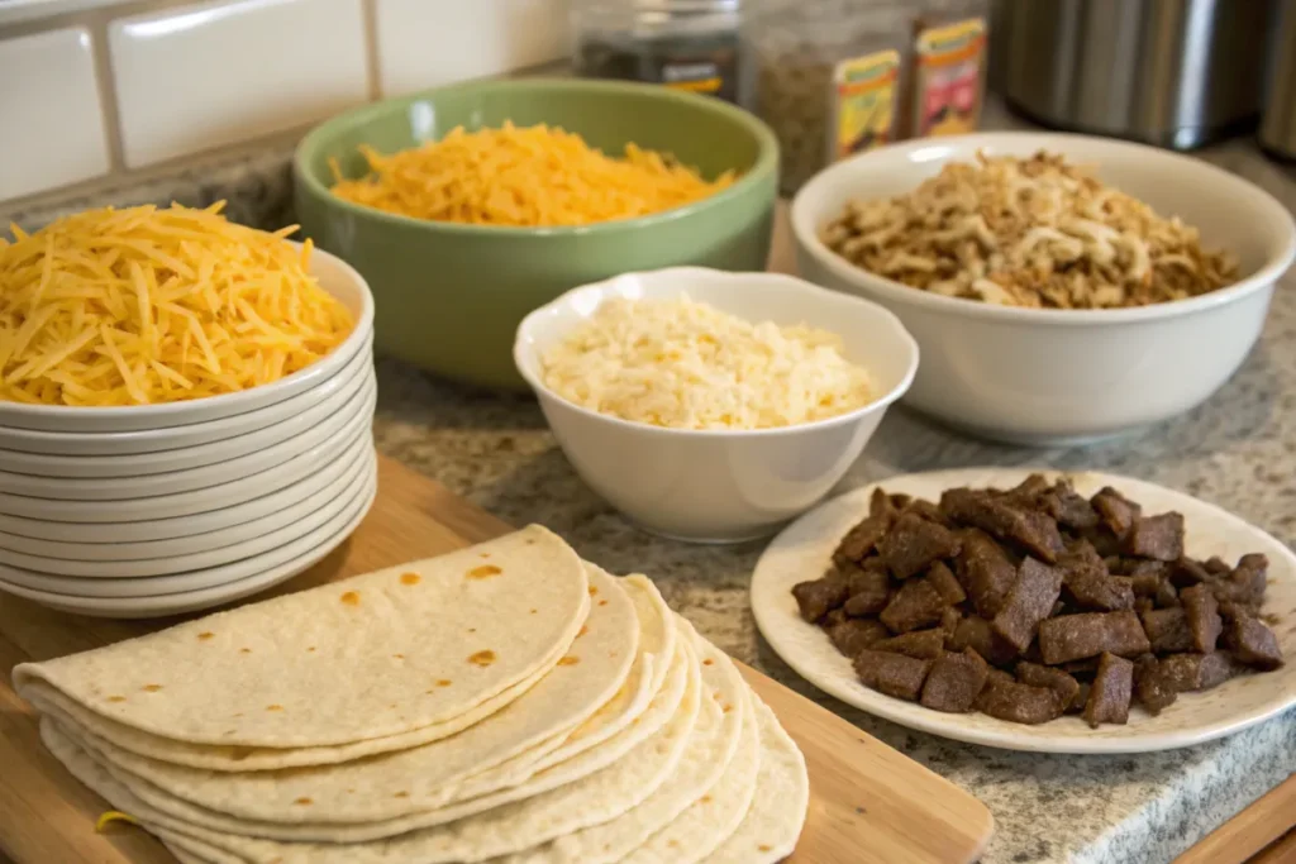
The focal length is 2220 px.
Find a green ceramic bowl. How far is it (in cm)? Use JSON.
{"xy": [530, 266], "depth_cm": 98.5}
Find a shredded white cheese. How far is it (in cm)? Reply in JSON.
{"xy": [701, 367], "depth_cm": 91.4}
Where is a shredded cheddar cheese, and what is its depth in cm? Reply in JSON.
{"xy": [523, 181], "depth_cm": 101.4}
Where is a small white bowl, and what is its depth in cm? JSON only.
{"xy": [719, 457], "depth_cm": 88.7}
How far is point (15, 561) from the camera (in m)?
0.83
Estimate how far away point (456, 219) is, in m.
1.01
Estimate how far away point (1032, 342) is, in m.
0.97
